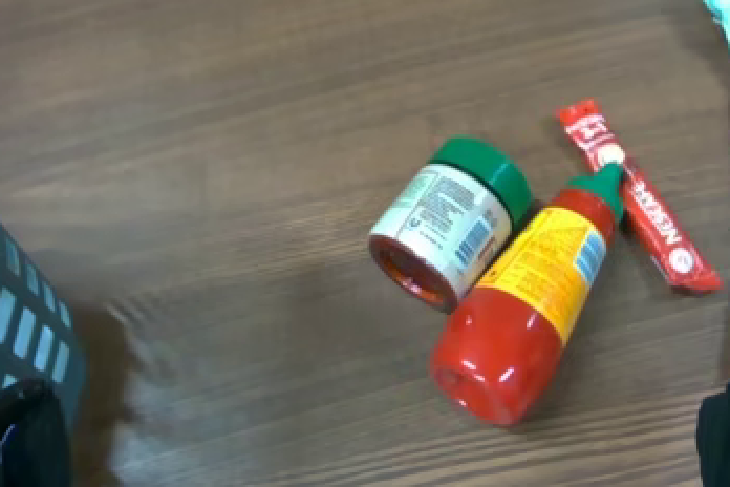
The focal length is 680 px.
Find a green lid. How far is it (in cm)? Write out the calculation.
Pixel: (468, 154)
Edge pixels: (448, 143), (527, 205)
Apparent size = √((527 − 448)² + (205 − 143)²) = 100 px
Real size ≈ 5.9 cm
Distance = focal length × real size / apparent size = 680 × 5.9 / 100 = 40.1 cm
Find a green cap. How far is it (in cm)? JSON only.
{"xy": [598, 183], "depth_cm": 42.3}
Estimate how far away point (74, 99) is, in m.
0.525
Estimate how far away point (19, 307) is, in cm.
31.9
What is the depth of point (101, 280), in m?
0.441
